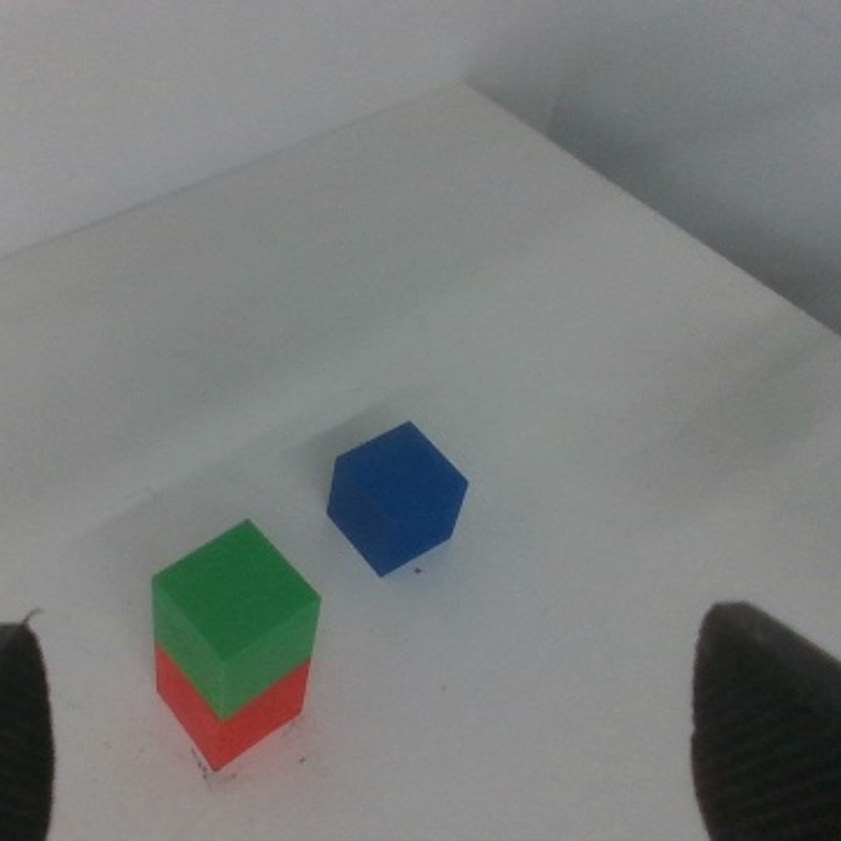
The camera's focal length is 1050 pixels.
Q1. Horizontal alignment with the red cube seen at [267, 716] requires moving which way, left or right?
A1. Left.

Q2. With 6 inches more along my pointing direction, would I still be short of the red cube seen at [267, 716]?
A2. Yes.

